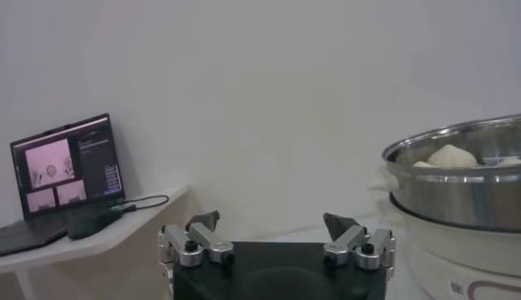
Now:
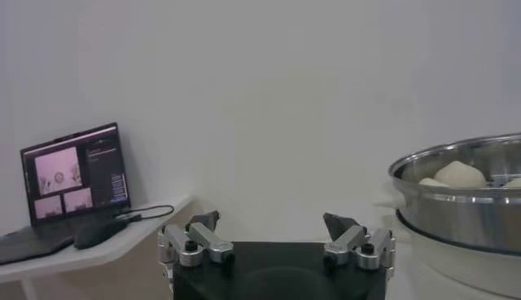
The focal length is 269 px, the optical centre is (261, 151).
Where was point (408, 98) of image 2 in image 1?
[401, 84]
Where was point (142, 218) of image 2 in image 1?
[136, 208]
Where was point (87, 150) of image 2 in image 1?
[79, 142]
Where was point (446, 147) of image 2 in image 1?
[439, 132]
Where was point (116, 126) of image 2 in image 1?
[107, 117]
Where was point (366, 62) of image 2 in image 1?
[360, 48]
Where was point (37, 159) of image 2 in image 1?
[27, 152]
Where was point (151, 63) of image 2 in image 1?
[141, 53]
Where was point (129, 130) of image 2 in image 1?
[122, 121]
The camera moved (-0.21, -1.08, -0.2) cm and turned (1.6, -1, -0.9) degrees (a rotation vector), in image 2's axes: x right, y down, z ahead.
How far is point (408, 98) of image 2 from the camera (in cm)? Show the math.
Same point in image 1: (401, 84)
Lens distortion: small
With the camera's turn undone = (401, 84) rotated by (-1.6, 1, 0.9) degrees = (407, 94)
Disparity in y = 94 - 98 = -4 px, too small to triangulate
Estimated depth ≈ 66.6 cm
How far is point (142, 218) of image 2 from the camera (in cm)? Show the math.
Same point in image 1: (136, 208)
Lens distortion: small
With the camera's turn undone = (136, 208) rotated by (-1.6, 1, 0.9) degrees = (140, 213)
Disparity in y = 213 - 218 = -5 px, too small to triangulate
Estimated depth ≈ 62.5 cm
